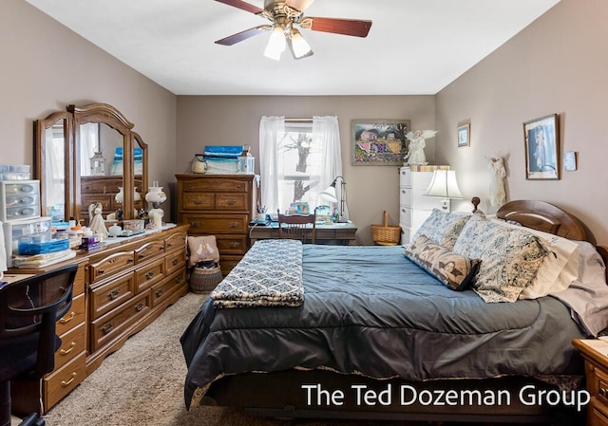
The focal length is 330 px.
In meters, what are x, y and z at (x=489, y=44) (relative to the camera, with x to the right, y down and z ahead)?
(1.60, -1.46, 2.86)

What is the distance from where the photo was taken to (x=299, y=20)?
2.06 metres

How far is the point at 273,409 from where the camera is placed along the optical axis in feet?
5.53

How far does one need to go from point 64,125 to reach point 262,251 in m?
1.80

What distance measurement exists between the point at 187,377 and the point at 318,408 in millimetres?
670

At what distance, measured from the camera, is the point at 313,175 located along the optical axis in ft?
15.0

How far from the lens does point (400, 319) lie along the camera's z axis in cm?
162

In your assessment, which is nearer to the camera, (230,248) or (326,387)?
(326,387)

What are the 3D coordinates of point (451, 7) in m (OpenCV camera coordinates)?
(1.01, -1.41, 2.26)

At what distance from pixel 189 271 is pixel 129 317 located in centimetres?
135

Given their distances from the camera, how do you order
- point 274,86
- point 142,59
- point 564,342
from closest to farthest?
point 564,342 → point 142,59 → point 274,86

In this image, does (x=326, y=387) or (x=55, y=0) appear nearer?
(x=326, y=387)

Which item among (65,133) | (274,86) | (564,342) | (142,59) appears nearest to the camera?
(564,342)

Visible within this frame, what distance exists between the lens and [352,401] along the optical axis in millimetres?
1671

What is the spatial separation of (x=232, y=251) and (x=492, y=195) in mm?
2902

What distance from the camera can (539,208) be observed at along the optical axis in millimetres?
2330

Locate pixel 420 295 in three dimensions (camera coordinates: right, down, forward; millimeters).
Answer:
(623, 442, 1771)

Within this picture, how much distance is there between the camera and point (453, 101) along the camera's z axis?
3.90m

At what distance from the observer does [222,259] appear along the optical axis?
4.13m

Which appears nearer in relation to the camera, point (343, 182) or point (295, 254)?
point (295, 254)

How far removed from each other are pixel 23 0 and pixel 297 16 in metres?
1.84

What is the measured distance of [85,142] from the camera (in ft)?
9.06

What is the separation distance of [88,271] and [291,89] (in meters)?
3.10
